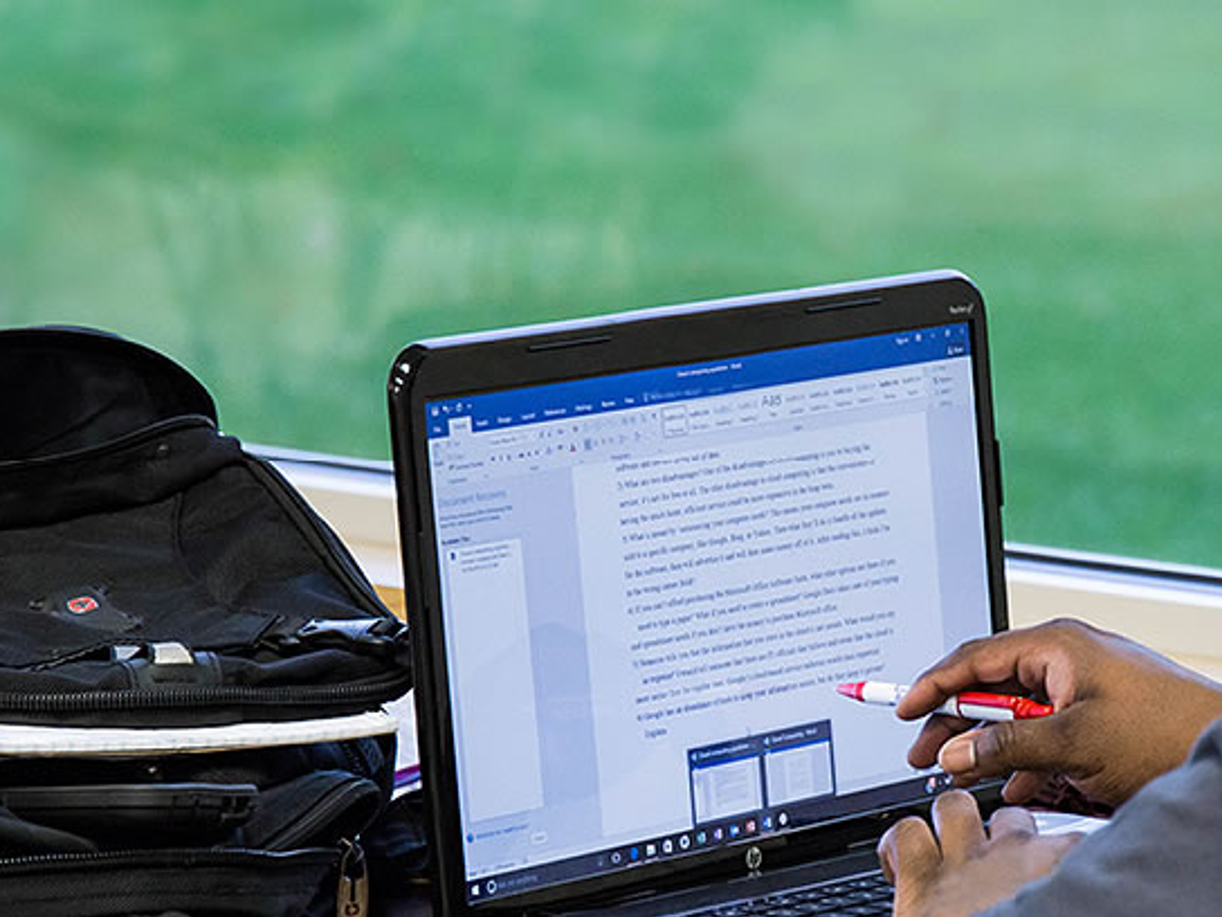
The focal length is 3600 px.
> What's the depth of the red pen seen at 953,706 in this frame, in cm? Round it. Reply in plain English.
The distance from the camera to the red pen seen at 953,706 is 192 cm.
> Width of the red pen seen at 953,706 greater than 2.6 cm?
No.
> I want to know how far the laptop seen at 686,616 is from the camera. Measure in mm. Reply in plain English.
Looking through the camera, the laptop seen at 686,616 is about 1899 mm away.
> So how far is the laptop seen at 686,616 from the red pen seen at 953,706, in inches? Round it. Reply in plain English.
In the real scene, the laptop seen at 686,616 and the red pen seen at 953,706 are separated by 6 in, point to point.
